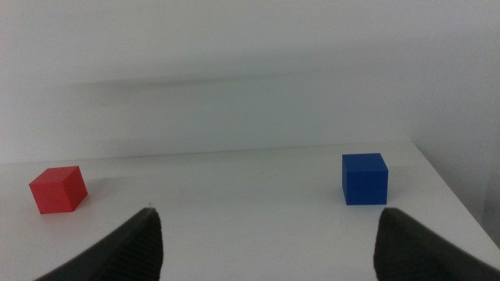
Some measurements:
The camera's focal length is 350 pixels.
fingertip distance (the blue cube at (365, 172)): 35 cm.
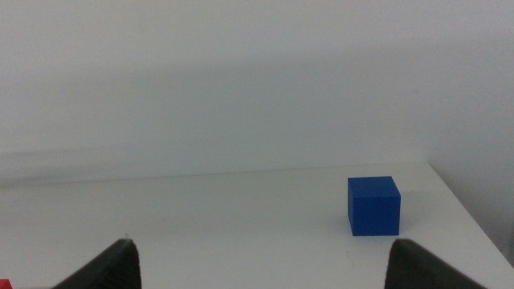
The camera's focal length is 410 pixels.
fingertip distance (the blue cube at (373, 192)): 36 cm.
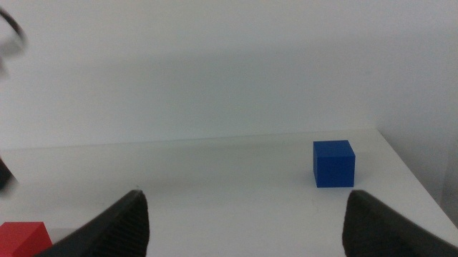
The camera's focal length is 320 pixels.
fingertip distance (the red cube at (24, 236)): 32 cm.
